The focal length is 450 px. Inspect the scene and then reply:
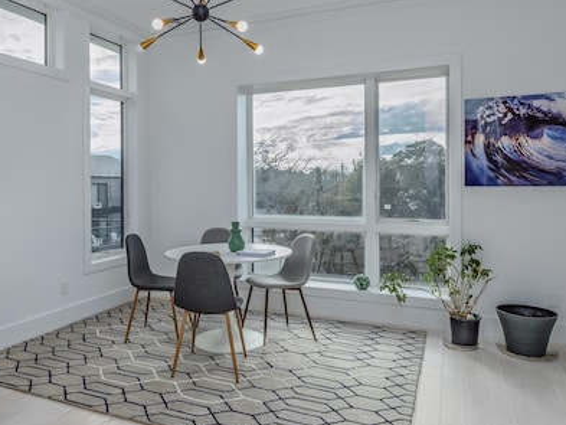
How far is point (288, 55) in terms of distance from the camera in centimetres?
454

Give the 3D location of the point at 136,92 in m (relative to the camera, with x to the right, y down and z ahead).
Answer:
(-1.67, -1.36, 4.90)

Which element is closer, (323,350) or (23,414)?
(23,414)

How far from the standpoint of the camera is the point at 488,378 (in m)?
3.26

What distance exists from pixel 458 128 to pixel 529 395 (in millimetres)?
2124

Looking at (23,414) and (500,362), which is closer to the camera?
(23,414)

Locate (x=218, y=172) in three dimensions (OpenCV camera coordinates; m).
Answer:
(-0.71, -0.44, 4.84)

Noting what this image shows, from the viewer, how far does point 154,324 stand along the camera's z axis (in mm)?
4114

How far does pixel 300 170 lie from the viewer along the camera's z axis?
4.78m

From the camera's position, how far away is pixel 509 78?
3.95 metres

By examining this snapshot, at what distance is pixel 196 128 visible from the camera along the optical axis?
4.90 metres

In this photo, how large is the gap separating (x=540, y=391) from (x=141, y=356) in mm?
2662

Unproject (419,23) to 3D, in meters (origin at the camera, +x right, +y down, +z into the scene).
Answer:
(1.21, -1.70, 4.15)

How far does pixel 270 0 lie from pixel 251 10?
0.29 m

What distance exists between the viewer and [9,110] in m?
3.41

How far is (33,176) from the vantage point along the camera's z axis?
144 inches

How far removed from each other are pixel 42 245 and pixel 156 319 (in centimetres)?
126

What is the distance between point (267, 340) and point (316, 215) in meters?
1.47

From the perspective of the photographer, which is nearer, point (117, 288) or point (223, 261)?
point (223, 261)

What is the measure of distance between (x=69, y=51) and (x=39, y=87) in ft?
1.73

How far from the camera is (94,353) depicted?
11.1 ft

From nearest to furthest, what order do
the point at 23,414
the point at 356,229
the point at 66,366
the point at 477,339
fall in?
the point at 23,414 < the point at 66,366 < the point at 477,339 < the point at 356,229

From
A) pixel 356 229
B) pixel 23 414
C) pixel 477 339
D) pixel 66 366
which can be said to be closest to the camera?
pixel 23 414
